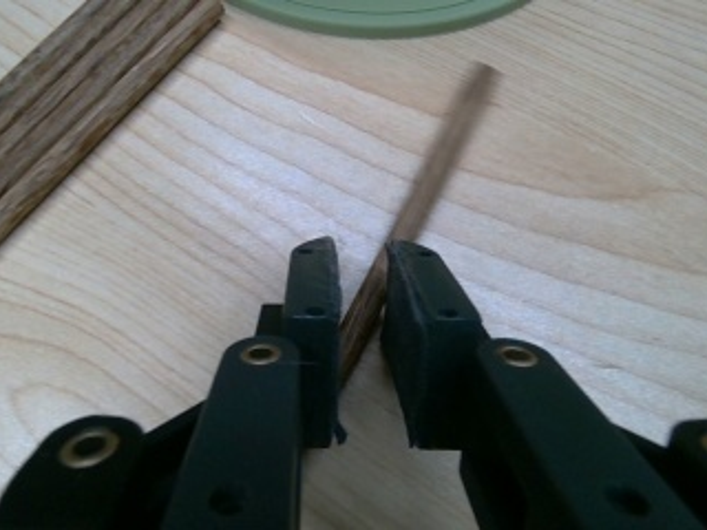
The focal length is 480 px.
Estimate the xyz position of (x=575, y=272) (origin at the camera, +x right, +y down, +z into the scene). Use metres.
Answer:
(0.055, 0.002, 0.122)

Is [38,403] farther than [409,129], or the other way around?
[409,129]

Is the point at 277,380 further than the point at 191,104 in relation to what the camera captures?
No

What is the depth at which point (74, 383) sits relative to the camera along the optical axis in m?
0.103

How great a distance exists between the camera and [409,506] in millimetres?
99

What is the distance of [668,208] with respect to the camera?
13.2cm

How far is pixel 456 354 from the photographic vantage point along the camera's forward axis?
2.98 inches

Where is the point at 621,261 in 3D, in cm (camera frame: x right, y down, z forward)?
(6.7, -0.1, 12.5)

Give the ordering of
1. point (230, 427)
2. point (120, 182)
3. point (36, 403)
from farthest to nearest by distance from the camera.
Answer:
point (120, 182)
point (36, 403)
point (230, 427)

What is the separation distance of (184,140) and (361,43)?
2.42 inches

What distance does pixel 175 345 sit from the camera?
107mm

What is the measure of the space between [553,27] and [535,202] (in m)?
0.065

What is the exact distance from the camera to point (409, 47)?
147mm

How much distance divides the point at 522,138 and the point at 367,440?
92 millimetres

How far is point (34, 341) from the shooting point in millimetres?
105

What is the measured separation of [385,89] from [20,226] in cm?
10.5

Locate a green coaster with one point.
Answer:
(374,12)

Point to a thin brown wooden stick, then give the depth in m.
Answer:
[440, 155], 0.133 m

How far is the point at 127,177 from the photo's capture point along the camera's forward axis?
0.402 feet
